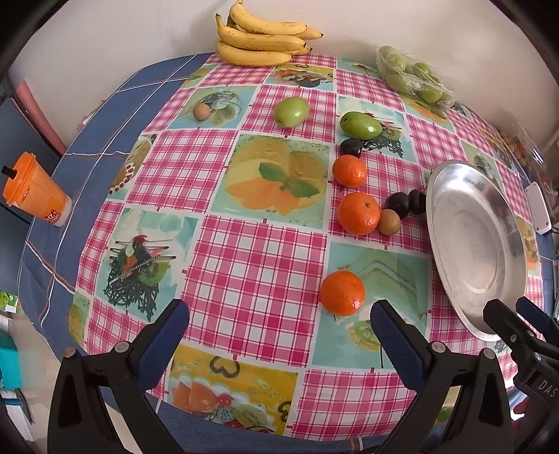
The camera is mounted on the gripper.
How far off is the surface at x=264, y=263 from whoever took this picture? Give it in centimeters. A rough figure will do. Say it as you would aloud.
Nineteen centimetres.

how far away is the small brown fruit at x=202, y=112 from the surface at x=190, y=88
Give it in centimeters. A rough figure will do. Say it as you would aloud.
Thirteen centimetres.

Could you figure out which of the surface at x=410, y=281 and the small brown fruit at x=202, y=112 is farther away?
The small brown fruit at x=202, y=112.

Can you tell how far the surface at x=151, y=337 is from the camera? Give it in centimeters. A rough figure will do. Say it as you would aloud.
Seven centimetres.

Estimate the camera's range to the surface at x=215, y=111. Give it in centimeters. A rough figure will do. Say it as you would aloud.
Twenty-seven centimetres.

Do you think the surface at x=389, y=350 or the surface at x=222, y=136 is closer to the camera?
The surface at x=389, y=350.

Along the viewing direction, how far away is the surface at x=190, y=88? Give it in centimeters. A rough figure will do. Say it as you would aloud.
Thirty centimetres.

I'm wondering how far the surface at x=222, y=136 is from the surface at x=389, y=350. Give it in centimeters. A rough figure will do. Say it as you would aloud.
Twenty-eight centimetres.

